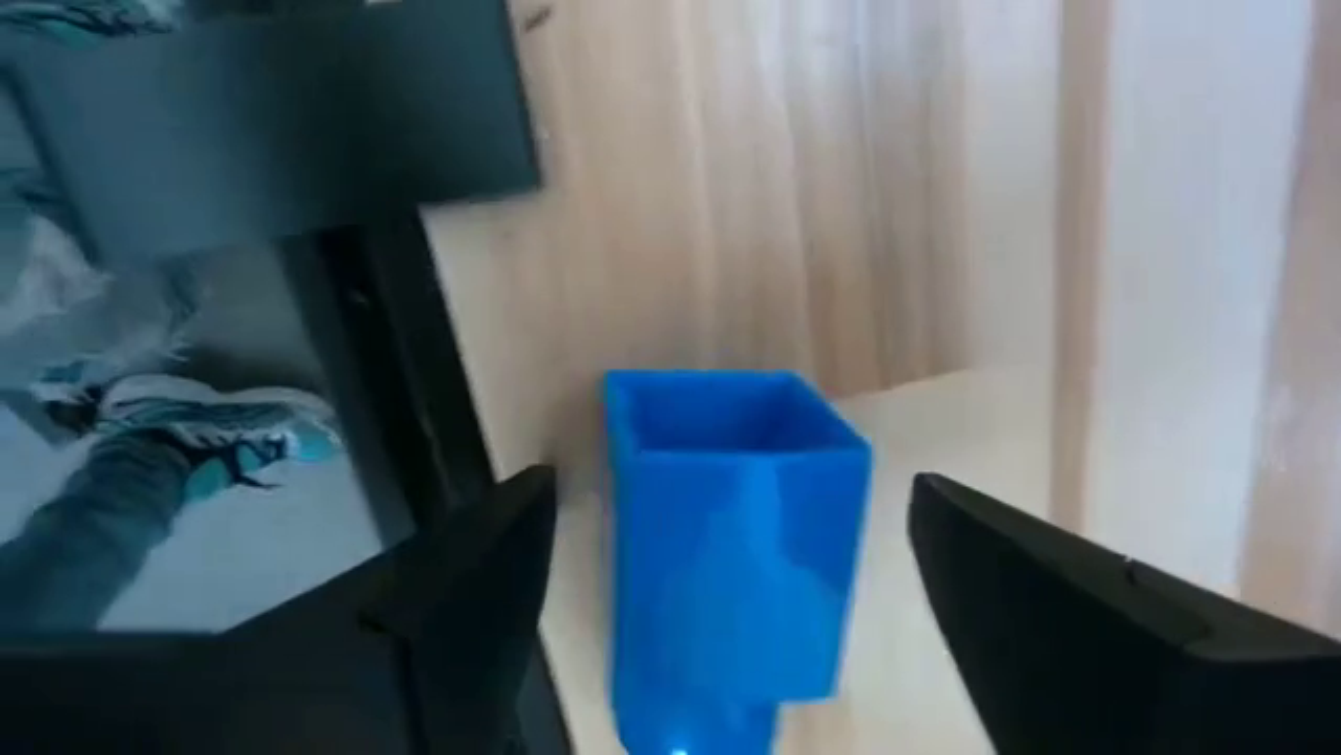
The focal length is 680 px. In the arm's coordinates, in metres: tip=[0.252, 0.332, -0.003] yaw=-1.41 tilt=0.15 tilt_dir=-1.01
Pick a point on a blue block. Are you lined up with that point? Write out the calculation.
Blue block: at (734, 550)
Where the gripper would land: (737, 495)
Error right in the picture ≈ -0.006 m
Error up in the picture ≈ 0.006 m, after correcting for the viewing angle (in raw pixels, the point is below the landing spot)
Picture right, in the arm's axes = (cos(yaw), sin(yaw)) = (cos(-1.41), sin(-1.41)) = (0.160, -0.987)
Picture up, in the arm's axes = (-sin(yaw), cos(yaw)) = (0.987, 0.160)
Move = error right × picture right + error up × picture up = -0.006 × (0.160, -0.987) + 0.006 × (0.987, 0.160) = (0.005, 0.007) m
New position = tip + move = (0.252, 0.332) + (0.005, 0.007) = (0.257, 0.339) m
Distance to move = √(0.005² + 0.007²) = 0.009 m
Lined up (within 0.02 m)? 0.009 < 0.02, so yes
